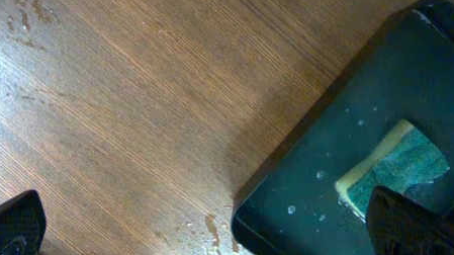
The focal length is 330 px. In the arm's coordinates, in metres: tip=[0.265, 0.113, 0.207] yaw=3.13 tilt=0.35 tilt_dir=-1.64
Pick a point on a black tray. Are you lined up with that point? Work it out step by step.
Black tray: pixel (410, 81)
Where the gripper would land: (202, 101)
Gap right in the picture ~ 0.198 m
Gap up in the picture ~ 0.021 m
Picture right, in the arm's axes = (cos(yaw), sin(yaw)) = (cos(3.13), sin(3.13)) = (-1.000, 0.012)
Picture up, in the arm's axes = (-sin(yaw), cos(yaw)) = (-0.012, -1.000)
Move = gap right * picture right + gap up * picture up = 0.198 * (-1.000, 0.012) + 0.021 * (-0.012, -1.000) = (-0.198, -0.019) m
Goal = tip + move = (0.265, 0.113) + (-0.198, -0.019) = (0.067, 0.094) m
Distance to move = sqrt((-0.198)**2 + (-0.019)**2) = 0.199 m
Lined up (within 0.02 m)? 0.199 >= 0.02, so no
